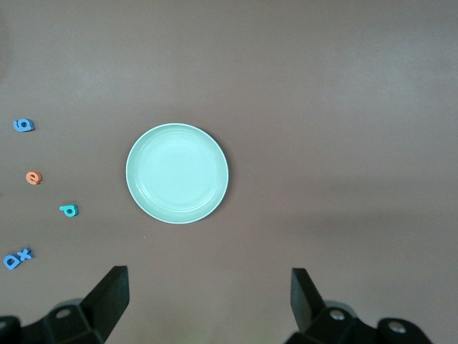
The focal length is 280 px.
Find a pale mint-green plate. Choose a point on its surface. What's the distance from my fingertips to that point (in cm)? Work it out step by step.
Where the fingertips would meet: pixel (212, 274), depth ≈ 16.4 cm
Pale mint-green plate: pixel (177, 171), depth ≈ 55.5 cm
Forward = object depth - fingertip depth = 55.5 - 16.4 = 39.1 cm
Right of the fingertips ≈ -9.7 cm
Down from the fingertips ≈ -6.3 cm
Straight-line distance = √(forward² + right² + down²) = √(39.1² + (-9.7)² + (-6.3)²) = 40.8 cm
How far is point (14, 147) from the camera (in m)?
0.556
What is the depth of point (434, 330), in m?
0.622
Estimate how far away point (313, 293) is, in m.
0.120
